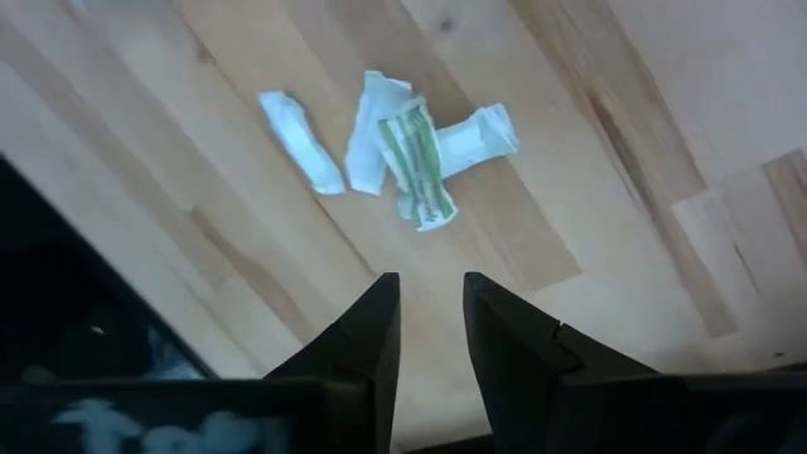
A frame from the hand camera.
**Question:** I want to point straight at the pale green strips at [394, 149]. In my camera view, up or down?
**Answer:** up

